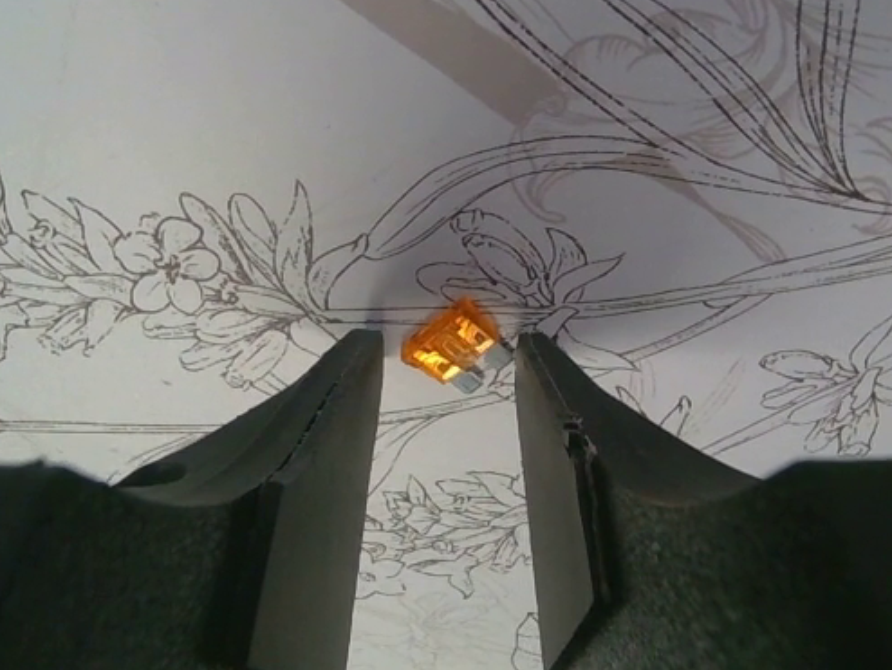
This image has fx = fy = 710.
Operator: What's the range from the camera to the small orange fuse?
Robot: The image puts the small orange fuse at a depth of 14.7 cm.
